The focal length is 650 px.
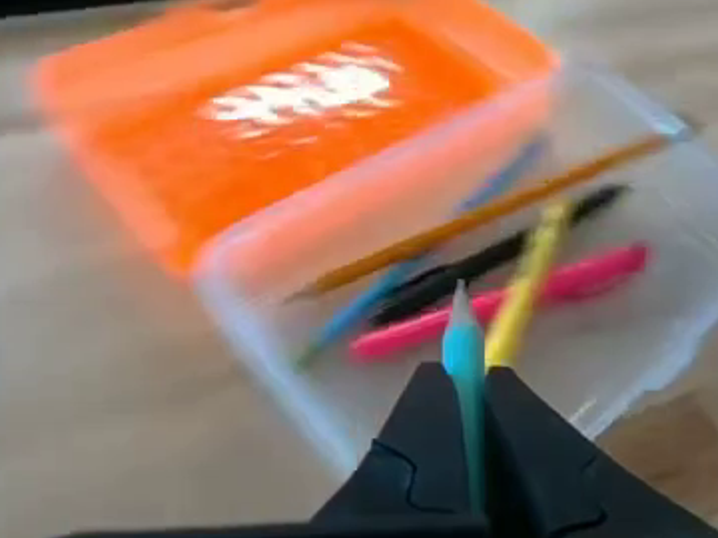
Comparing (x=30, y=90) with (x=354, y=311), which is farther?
(x=30, y=90)

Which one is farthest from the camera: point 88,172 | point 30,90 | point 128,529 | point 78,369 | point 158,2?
point 158,2

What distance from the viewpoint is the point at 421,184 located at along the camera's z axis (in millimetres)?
300

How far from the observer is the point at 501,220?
0.291 metres

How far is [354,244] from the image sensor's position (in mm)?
278

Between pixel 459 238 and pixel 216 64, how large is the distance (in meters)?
0.155

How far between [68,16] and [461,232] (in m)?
0.246

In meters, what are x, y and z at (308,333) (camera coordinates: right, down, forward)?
(-0.019, 0.025, 0.253)

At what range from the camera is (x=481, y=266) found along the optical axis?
10.64 inches

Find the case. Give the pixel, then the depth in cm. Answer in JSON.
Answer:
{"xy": [691, 256], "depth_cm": 28.5}

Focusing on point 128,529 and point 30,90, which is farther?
point 30,90

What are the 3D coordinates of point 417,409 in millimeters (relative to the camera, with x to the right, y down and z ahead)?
(8, 19, 87)

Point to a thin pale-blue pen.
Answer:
(463,345)

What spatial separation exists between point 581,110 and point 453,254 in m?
0.130

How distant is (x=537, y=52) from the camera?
331 mm

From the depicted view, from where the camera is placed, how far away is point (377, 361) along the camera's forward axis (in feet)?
0.808

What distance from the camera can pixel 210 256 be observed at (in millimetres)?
271

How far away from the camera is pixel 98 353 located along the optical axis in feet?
0.801

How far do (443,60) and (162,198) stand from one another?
0.564ft
